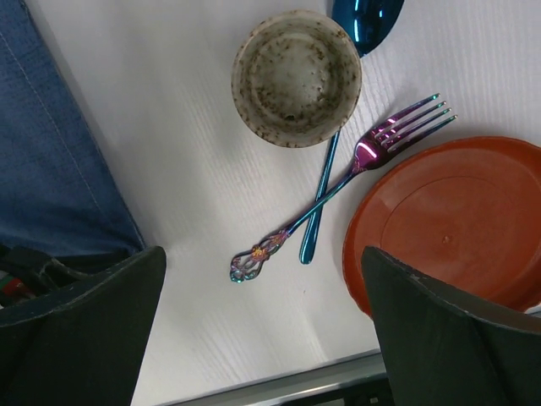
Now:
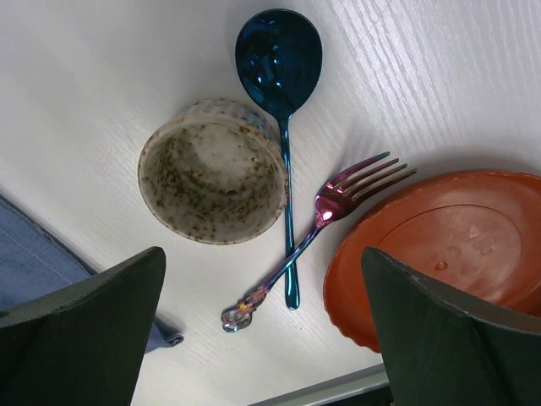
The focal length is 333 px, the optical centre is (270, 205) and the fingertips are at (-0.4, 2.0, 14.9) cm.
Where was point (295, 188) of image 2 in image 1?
[343, 131]
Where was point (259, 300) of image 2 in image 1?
[276, 247]
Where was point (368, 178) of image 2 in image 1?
[411, 125]
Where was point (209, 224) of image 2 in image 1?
[273, 129]
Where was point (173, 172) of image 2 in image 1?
[248, 82]
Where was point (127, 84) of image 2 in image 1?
out of view
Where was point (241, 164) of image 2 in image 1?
[308, 91]
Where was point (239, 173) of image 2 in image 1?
[303, 100]
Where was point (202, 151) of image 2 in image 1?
[278, 71]
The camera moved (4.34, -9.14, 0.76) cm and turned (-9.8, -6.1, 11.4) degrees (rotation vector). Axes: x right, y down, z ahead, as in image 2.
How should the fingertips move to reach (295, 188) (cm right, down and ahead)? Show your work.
In image 1: (343, 131)
Lens distortion: small
With the camera's turn undone = (343, 131) rotated by (9.8, 6.1, -11.4) degrees = (363, 47)
Parallax in y = 47 - 188 = -141 px
Pixels from centre = 47 - 205 = -158 px
Depth = (focal length · move down - pixels from centre · move ahead) / parallax = (333 · (-9.14) - (-158) · 0.76) / (-141) = (-3043.62 - (-120.08)) / (-141) = -2923.54 / (-141) = 20.7 cm
Right of the camera = (x - centre x) · depth / focal length = (295 - 270) · 20.7 / 333 = 1.6 cm
Down from the camera = (y - centre y) · depth / focal length = (188 - 205) · 20.7 / 333 = -1.1 cm
From the fingertips = (right, down, depth) - fingertips = (1.6, -1.1, 20.7) - (-0.4, 2.0, 14.9) = (2.0, -3.1, 5.8) cm
Between the fingers? no
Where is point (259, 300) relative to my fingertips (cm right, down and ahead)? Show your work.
In image 1: (276, 247)
Lens distortion: small
With the camera's turn undone = (276, 247) rotated by (9.8, 6.1, -11.4) degrees = (314, 185)
Parallax in y = 185 - 300 = -115 px
Pixels from centre = 185 - 205 = -20 px
Depth = (focal length · move down - pixels from centre · move ahead) / parallax = (333 · (-9.14) - (-20) · 0.76) / (-115) = (-3043.62 - (-15.2)) / (-115) = -3028.42 / (-115) = 26.3 cm
Right of the camera = (x - centre x) · depth / focal length = (259 - 270) · 26.3 / 333 = -0.9 cm
Down from the camera = (y - centre y) · depth / focal length = (300 - 205) · 26.3 / 333 = 7.5 cm
From the fingertips = (right, down, depth) - fingertips = (-0.9, 7.5, 26.3) - (-0.4, 2.0, 14.9) = (-0.5, 5.5, 11.4) cm
Between the fingers? no
